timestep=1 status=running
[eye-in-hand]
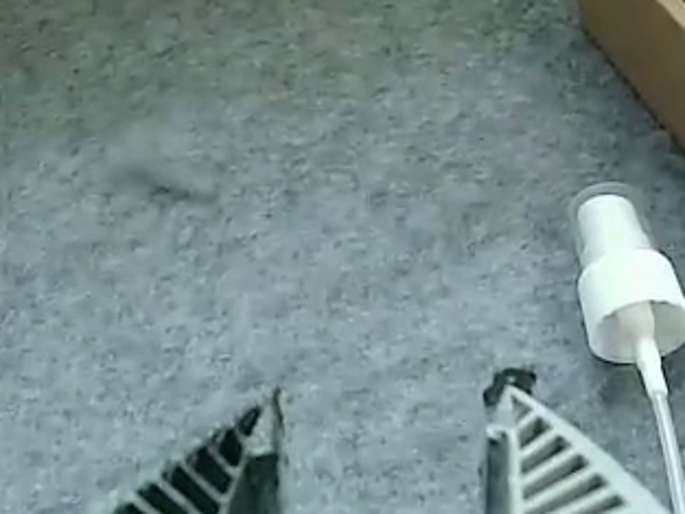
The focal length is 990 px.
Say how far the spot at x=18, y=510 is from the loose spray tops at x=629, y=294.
0.154 m
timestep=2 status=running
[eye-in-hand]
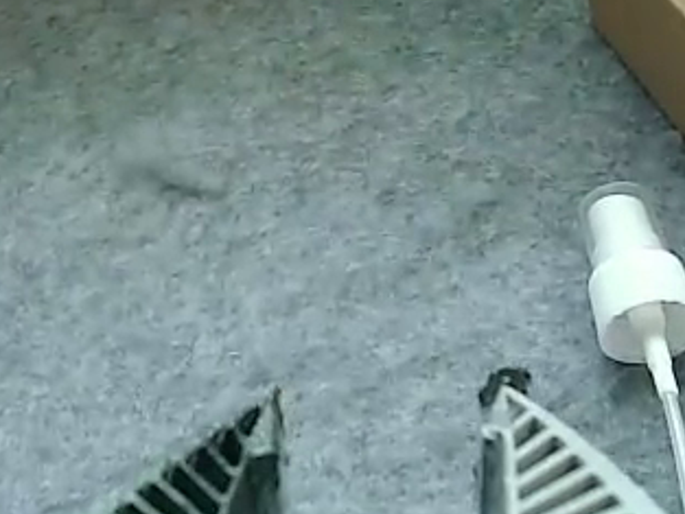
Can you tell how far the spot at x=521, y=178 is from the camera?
0.275 m
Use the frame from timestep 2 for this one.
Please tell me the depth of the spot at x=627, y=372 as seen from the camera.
0.232 m
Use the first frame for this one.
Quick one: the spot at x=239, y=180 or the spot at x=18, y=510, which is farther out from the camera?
the spot at x=239, y=180
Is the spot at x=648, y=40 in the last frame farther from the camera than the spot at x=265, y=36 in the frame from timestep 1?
nope
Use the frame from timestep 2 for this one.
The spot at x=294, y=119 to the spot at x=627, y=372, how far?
0.131 m
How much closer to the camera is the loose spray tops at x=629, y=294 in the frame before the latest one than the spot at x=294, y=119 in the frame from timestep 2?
0.084 m
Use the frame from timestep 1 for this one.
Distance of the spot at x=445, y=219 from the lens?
0.270 m
